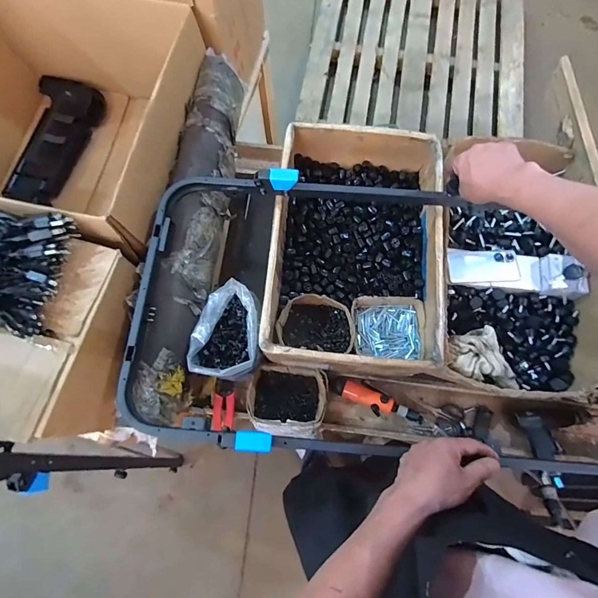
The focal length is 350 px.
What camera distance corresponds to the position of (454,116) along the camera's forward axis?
1.751 metres

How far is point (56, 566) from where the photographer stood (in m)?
1.322

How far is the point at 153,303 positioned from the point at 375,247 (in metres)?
0.505

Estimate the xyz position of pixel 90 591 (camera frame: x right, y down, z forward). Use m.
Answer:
(-0.781, 1.098, 1.313)

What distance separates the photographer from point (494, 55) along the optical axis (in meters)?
1.830

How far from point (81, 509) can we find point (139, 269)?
124.6 cm

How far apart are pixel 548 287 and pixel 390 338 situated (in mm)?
359

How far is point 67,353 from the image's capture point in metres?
0.592

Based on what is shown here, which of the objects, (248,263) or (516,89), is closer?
(248,263)

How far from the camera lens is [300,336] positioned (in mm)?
787

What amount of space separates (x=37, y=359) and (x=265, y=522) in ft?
3.487

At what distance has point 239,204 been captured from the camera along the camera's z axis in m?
1.033

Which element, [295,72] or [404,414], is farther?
[295,72]

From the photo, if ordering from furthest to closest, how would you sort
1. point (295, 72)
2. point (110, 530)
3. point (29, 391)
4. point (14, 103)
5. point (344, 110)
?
point (295, 72) > point (344, 110) > point (110, 530) > point (14, 103) > point (29, 391)

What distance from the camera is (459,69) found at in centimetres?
180.2

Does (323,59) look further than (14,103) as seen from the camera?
Yes

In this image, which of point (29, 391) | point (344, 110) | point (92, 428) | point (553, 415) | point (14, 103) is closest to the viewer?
point (29, 391)

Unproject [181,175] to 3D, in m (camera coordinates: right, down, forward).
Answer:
(-0.249, -0.261, 0.754)

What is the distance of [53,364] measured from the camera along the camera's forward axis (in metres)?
0.597

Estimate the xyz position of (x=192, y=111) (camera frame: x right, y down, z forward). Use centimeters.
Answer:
(-23.9, -42.1, 79.8)

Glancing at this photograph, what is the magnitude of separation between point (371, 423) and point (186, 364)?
44.0cm

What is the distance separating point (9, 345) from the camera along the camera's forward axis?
0.619 m

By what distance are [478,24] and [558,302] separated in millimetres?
1938
